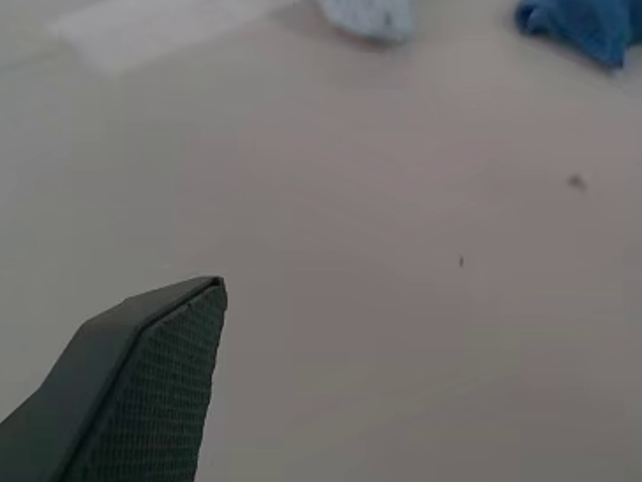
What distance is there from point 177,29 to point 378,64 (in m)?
0.099

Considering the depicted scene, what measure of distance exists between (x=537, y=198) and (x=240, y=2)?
199 millimetres

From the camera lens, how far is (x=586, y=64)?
0.348 meters

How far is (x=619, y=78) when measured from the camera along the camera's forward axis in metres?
0.339

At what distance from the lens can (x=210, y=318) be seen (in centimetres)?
9.7

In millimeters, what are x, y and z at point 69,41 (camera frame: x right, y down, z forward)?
(-114, -91, 331)

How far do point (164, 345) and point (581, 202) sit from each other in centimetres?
21.8

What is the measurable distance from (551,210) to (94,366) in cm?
21.7

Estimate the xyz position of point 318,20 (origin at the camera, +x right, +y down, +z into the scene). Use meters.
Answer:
(-0.001, -0.114, 0.363)

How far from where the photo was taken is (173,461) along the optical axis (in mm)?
82

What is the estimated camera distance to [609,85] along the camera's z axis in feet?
1.095

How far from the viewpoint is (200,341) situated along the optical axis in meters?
0.093

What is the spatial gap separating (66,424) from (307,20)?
0.325 metres

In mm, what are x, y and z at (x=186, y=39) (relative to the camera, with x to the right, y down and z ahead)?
(-63, -96, 339)

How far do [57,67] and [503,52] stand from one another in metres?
0.212

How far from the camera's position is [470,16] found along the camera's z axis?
38.0cm

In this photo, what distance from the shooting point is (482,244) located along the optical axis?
0.242 metres

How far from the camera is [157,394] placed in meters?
0.078
